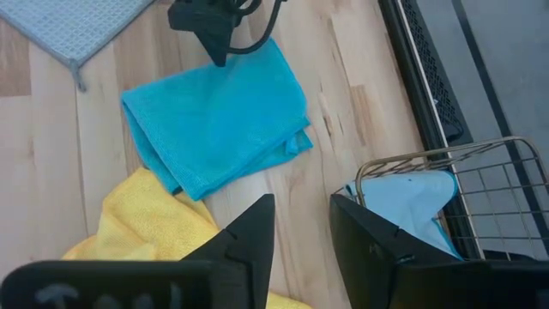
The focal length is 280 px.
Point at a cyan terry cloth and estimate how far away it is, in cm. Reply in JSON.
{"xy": [218, 121], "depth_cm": 32.9}
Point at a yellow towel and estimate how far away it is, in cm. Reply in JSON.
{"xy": [157, 224], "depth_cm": 29.8}
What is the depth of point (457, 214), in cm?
38.2
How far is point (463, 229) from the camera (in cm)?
37.7
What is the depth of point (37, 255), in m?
0.274
